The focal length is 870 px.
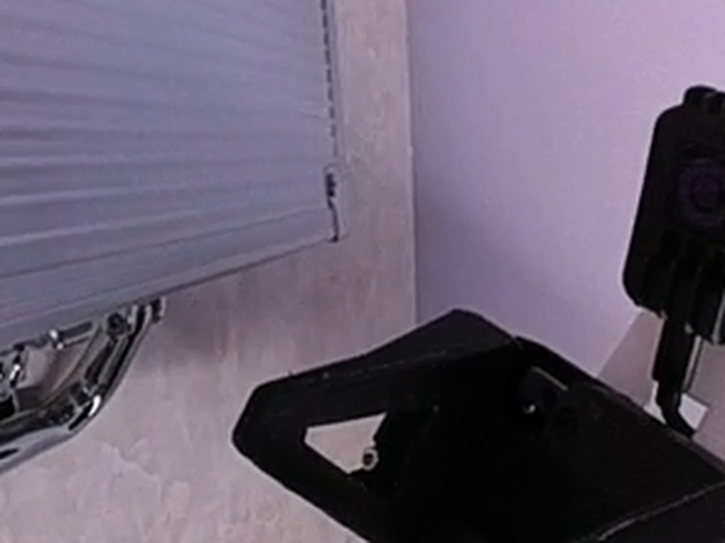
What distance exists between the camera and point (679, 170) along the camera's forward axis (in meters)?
0.184

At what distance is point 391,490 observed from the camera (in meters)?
0.214

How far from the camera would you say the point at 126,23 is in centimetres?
13.0

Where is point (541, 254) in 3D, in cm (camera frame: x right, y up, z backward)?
(13.9, 1.3, -66.6)

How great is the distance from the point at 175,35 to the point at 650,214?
0.114 metres

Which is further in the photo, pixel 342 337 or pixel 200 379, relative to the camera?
pixel 342 337

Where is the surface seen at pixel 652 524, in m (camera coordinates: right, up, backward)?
(0.053, -0.046, -0.147)

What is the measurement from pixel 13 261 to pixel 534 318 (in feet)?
1.939

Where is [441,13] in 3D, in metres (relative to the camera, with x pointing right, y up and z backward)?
(0.065, 0.211, -0.690)

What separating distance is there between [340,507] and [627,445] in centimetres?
7.1

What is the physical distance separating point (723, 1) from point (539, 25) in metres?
0.153

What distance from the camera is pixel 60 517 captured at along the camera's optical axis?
0.205m

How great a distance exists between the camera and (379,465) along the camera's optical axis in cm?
21.5

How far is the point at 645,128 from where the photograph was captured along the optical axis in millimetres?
647

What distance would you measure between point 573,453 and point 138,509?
0.125 metres

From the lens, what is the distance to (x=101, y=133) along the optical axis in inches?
4.85

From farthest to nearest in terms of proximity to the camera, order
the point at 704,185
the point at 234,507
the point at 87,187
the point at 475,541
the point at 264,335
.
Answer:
the point at 264,335 > the point at 234,507 > the point at 475,541 > the point at 704,185 > the point at 87,187

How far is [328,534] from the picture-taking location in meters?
0.406

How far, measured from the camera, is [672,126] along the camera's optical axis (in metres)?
0.184

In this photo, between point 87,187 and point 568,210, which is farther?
point 568,210

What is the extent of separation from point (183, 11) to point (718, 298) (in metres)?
0.128

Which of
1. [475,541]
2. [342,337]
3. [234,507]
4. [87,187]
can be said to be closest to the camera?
[87,187]

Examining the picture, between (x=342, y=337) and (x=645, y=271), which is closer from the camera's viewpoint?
(x=645, y=271)
